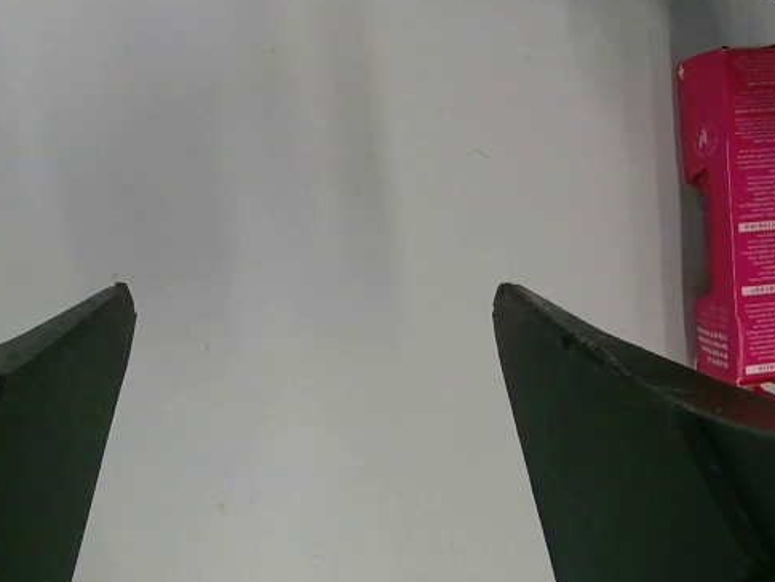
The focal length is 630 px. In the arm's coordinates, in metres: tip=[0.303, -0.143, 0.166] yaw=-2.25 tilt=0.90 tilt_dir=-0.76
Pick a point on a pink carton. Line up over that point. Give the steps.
Pink carton: pixel (734, 90)
Going straight down, the gripper lands at: (284, 268)
Gap right in the image ≈ 0.203 m
Gap up in the image ≈ 0.079 m
Image right, in the arm's axes = (cos(yaw), sin(yaw)) = (cos(-2.25), sin(-2.25)) = (-0.628, -0.778)
Image up, in the arm's axes = (-sin(yaw), cos(yaw)) = (0.778, -0.628)
Move = gap right · image right + gap up · image up = 0.203 · (-0.628, -0.778) + 0.079 · (0.778, -0.628) = (-0.066, -0.208) m
New position = tip + move = (0.303, -0.143) + (-0.066, -0.208) = (0.237, -0.351) m
Distance to move = √((-0.066)² + (-0.208)²) = 0.218 m
Lined up already (within 0.02 m)? 0.218 ≥ 0.02, so no
